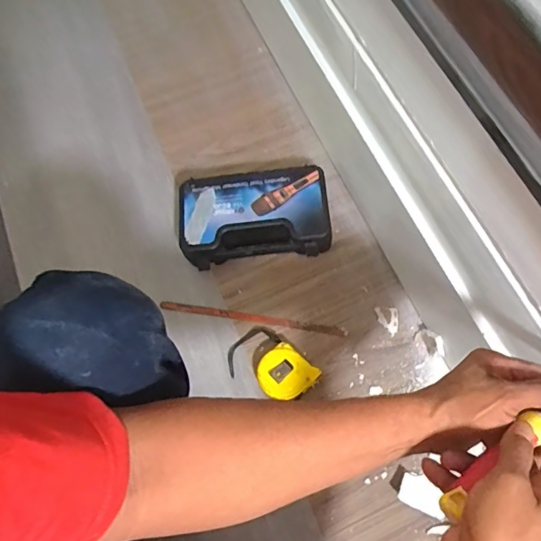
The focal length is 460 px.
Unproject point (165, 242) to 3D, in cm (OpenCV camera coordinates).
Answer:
(-17.1, -4.5, 79.7)

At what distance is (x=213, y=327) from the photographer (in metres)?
0.758

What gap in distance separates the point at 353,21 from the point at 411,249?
1.060ft

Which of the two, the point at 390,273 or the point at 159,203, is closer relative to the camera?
the point at 390,273

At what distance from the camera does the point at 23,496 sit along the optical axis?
254 millimetres

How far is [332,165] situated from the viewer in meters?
0.849

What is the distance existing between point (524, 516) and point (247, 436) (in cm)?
19.4

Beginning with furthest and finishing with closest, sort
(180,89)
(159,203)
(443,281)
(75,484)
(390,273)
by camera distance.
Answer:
(180,89), (159,203), (390,273), (443,281), (75,484)

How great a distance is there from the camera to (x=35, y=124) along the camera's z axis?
1126 millimetres

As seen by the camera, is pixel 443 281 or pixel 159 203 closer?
pixel 443 281

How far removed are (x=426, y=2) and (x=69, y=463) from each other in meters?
0.445

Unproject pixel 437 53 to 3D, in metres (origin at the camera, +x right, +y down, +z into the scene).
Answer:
(0.147, -0.190, 0.402)

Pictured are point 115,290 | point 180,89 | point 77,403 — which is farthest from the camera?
point 180,89

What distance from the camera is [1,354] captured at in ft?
1.171

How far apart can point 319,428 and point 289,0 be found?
0.636m

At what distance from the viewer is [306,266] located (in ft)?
2.550

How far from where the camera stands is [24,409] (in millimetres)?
297

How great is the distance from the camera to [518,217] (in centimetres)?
48.6

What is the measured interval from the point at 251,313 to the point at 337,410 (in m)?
0.417

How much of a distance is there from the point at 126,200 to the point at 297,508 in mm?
602

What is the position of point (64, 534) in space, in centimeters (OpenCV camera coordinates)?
(-11.8, 15.2, 27.7)

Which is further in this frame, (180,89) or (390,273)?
(180,89)

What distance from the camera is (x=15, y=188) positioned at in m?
0.941
